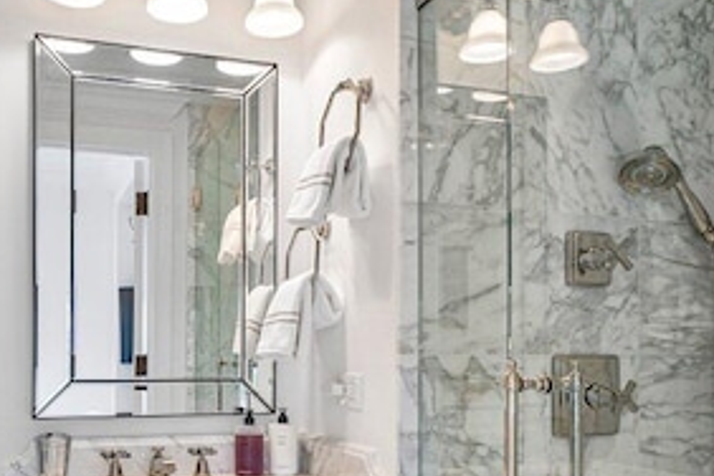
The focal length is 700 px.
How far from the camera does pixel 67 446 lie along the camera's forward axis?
5.70ft

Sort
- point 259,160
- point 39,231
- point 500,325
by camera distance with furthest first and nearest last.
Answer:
point 259,160, point 39,231, point 500,325

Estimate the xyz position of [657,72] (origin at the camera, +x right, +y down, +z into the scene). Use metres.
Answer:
(0.64, -0.35, 1.74)

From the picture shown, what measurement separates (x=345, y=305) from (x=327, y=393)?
0.86 feet

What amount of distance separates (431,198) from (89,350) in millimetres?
1024

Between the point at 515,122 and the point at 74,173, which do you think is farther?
the point at 74,173

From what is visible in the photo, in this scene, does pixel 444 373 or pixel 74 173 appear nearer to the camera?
pixel 444 373

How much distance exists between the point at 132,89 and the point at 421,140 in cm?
89

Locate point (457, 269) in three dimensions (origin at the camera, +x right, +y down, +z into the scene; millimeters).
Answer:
(215, 81, 1658)

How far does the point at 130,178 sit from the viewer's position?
2.03m

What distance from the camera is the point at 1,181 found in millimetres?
1863

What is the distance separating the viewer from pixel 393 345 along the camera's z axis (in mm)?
1687

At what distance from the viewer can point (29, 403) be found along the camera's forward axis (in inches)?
70.4

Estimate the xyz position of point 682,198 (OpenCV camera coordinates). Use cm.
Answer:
(71, -7, 173)

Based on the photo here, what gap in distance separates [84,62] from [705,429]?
186cm

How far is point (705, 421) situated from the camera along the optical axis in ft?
5.59

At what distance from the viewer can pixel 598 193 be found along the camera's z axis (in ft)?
5.46

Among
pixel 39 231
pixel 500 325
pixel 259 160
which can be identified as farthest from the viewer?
pixel 259 160

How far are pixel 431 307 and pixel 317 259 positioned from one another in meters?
0.43

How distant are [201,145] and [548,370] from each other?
122 cm

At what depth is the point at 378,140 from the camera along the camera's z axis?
1.85 meters

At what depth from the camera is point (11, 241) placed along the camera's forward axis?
184cm
